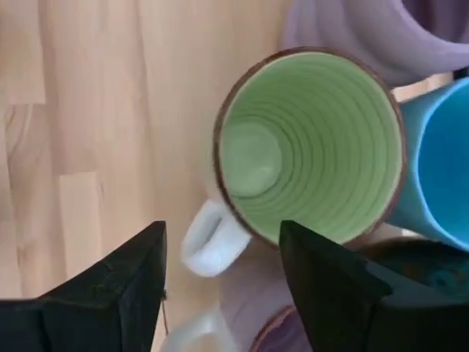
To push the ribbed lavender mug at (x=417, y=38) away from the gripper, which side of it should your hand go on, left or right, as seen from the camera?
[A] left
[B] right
[A]
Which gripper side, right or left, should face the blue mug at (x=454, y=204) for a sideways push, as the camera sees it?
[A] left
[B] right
[B]
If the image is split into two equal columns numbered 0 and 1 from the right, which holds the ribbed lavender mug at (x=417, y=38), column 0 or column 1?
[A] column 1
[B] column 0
[B]
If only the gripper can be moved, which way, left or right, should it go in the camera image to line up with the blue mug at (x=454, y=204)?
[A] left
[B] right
[B]
